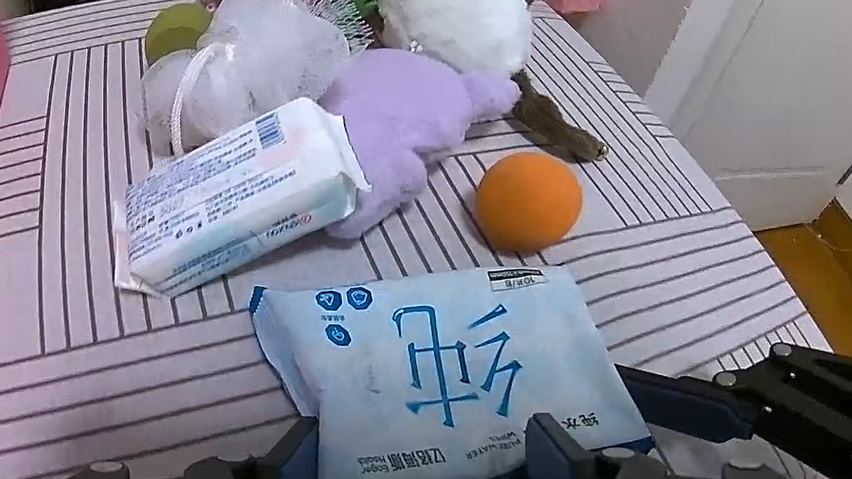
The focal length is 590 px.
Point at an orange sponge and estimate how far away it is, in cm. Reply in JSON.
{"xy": [529, 197], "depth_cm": 21.3}
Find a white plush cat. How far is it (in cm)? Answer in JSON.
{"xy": [461, 6], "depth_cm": 25.1}
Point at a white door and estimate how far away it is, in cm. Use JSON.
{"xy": [830, 6], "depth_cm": 71.1}
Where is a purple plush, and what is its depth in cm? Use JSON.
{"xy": [406, 123], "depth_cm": 21.6}
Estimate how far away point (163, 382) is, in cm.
17.0
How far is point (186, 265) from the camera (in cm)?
17.7
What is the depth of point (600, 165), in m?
0.283
